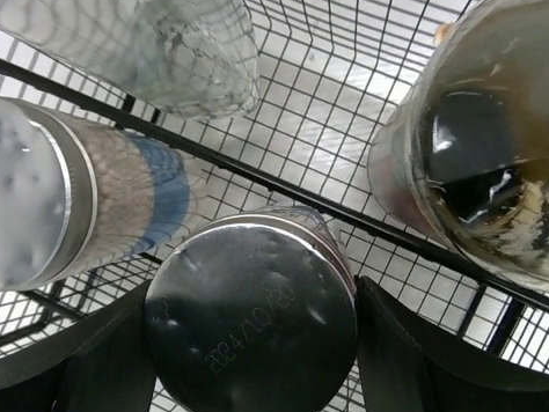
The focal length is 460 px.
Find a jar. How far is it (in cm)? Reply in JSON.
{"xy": [250, 339], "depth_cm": 11.6}
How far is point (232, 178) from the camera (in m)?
0.301
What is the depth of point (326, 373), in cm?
11.6
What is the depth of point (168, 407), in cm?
31.8
